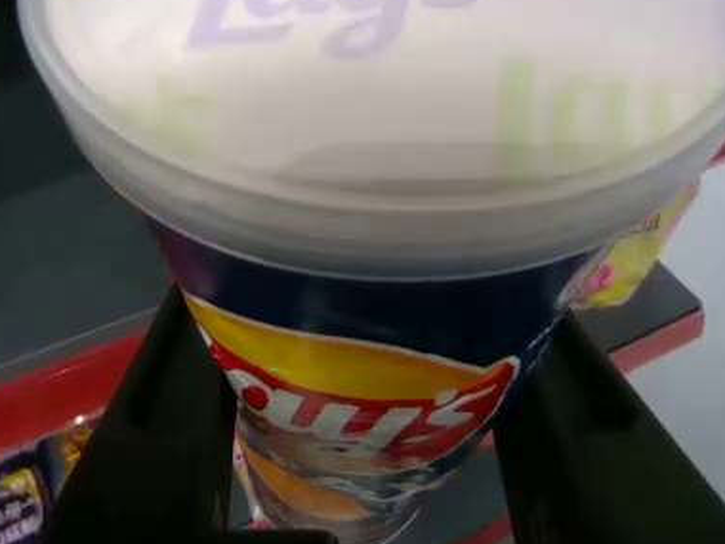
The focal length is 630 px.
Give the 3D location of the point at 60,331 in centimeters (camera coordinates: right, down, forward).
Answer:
(-16.9, 3.3, 33.2)

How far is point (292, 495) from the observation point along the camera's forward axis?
0.106 meters

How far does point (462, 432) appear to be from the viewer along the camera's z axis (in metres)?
0.084

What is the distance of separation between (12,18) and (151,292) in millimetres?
288

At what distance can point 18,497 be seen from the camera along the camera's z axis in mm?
671

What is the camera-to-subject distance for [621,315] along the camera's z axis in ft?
2.826

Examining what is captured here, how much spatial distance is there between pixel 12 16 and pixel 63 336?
294 mm

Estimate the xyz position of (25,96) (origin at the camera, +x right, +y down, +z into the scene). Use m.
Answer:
(-0.271, -0.141, 0.473)

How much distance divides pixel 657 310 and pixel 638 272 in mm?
73

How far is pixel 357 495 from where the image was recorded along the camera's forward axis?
0.323 ft

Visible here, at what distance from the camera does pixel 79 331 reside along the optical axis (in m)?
0.332

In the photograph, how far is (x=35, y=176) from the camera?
1.364 ft

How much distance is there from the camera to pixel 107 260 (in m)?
0.366

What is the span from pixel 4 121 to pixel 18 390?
0.808 ft

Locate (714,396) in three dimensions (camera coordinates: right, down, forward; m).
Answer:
(0.698, 0.249, 1.319)

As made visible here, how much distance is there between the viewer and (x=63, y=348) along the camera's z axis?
32.5 cm
